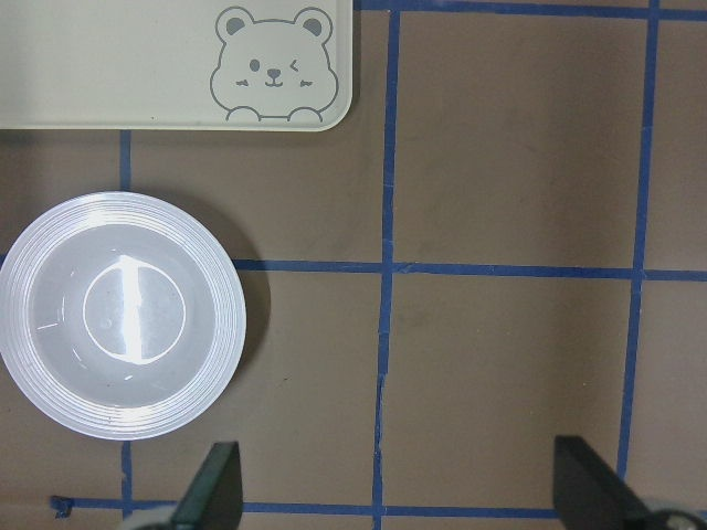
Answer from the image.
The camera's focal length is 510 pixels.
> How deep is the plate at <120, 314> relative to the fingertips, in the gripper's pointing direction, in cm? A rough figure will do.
Along the gripper's pointing direction, the plate at <120, 314> lies ahead of the fingertips by 32 cm.
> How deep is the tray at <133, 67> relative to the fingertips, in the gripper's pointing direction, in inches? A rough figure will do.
The forward offset of the tray at <133, 67> from the gripper's fingertips along the gripper's pointing direction is 13 in.
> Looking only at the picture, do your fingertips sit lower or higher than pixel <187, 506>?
The fingertips are higher in the picture.
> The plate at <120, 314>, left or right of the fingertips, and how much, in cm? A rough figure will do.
In the left-right direction, the plate at <120, 314> is displaced from the claw by 23 cm left.
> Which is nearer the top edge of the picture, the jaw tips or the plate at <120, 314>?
The plate at <120, 314> is nearer the top of the picture than the jaw tips.
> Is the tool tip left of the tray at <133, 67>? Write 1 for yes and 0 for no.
0
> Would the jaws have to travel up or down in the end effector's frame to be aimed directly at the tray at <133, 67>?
In gripper coordinates, the vertical direction toward the tray at <133, 67> is up.
